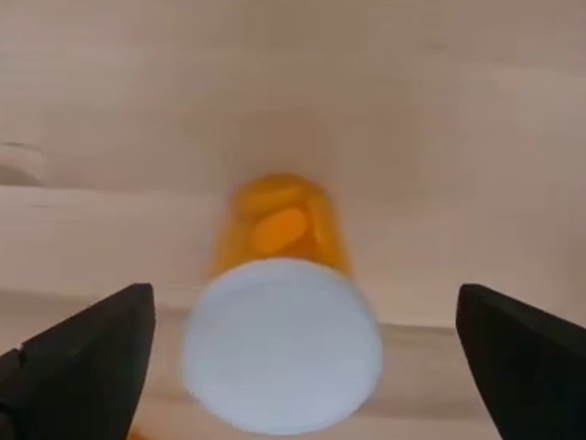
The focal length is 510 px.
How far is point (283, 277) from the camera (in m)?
0.103
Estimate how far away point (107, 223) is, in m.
0.173
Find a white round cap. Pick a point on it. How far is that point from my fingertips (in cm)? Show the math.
Where the fingertips would meet: pixel (312, 304), depth ≈ 10.9 cm
White round cap: pixel (283, 340), depth ≈ 10.9 cm
Forward = object depth - fingertip depth = 10.9 - 10.9 = 0.0 cm
Right of the fingertips ≈ -0.6 cm
Down from the fingertips ≈ 0.8 cm
Distance = √(forward² + right² + down²) = √(0.0² + (-0.6)² + 0.8²) = 1.0 cm
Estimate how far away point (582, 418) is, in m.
0.071
